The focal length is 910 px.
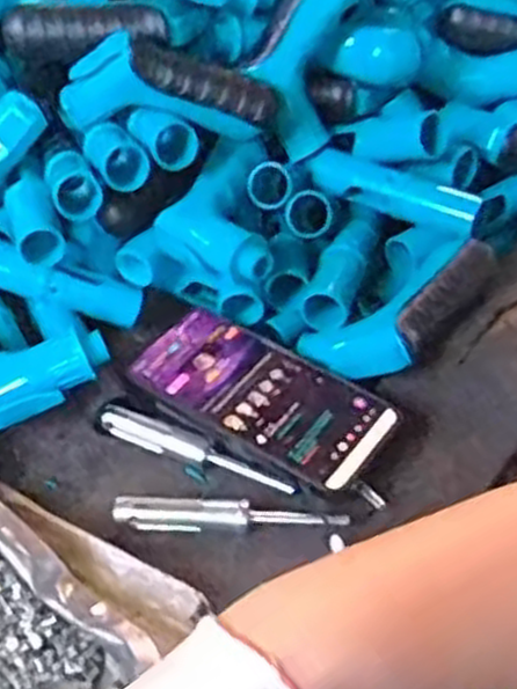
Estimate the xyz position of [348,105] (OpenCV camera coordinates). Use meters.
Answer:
(0.065, -0.170, 0.683)

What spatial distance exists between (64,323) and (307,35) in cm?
25.6

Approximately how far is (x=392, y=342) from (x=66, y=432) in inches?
8.16

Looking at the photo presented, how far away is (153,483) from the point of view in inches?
21.48

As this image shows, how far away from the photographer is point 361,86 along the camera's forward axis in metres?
0.672

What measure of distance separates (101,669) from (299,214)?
0.380m

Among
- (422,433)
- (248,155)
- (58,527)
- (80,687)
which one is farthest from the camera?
(248,155)

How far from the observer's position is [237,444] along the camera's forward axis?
1.756 ft

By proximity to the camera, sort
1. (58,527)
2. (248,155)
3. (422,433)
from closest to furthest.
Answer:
(58,527), (422,433), (248,155)

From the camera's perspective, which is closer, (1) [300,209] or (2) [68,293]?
(2) [68,293]

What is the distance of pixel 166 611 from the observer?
18.10 inches

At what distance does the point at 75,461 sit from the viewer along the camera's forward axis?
21.64 inches

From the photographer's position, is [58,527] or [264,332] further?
[264,332]

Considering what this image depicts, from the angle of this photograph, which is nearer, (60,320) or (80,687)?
(80,687)

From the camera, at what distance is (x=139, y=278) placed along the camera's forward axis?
63.4cm

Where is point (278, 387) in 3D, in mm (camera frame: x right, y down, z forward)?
(12, 27, 558)

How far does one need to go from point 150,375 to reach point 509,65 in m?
0.361

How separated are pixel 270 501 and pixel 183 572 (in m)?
0.065

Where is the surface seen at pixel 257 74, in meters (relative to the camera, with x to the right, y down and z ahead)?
(-0.001, -0.180, 0.639)

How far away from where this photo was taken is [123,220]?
621 millimetres

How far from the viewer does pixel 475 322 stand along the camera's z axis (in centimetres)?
59.0

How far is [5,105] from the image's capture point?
615mm

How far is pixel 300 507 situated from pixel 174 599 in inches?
3.73
